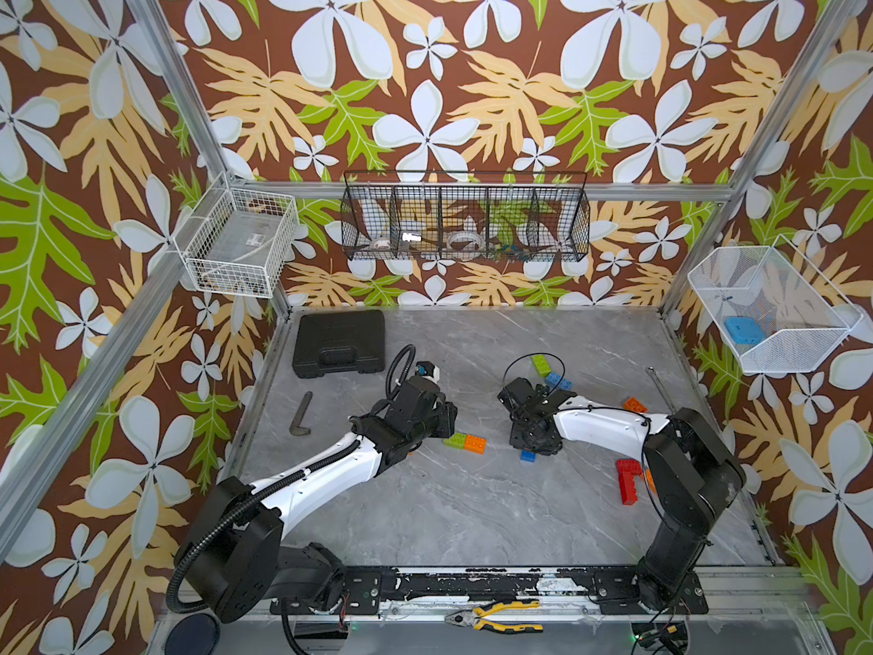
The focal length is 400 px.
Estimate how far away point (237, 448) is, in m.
0.995
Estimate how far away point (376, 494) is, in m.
0.882
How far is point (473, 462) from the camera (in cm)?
92.6
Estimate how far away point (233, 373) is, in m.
1.000
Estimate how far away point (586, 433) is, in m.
0.616
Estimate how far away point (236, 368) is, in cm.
101.4
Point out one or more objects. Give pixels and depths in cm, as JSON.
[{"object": "grey allen key", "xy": [296, 427], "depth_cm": 97.2}, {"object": "black plastic tool case", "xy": [352, 343], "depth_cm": 107.1}]
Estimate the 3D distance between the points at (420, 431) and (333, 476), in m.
0.207
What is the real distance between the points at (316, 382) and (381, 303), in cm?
33.8
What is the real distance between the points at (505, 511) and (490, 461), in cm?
11.5
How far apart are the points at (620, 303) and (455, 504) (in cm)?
81.0
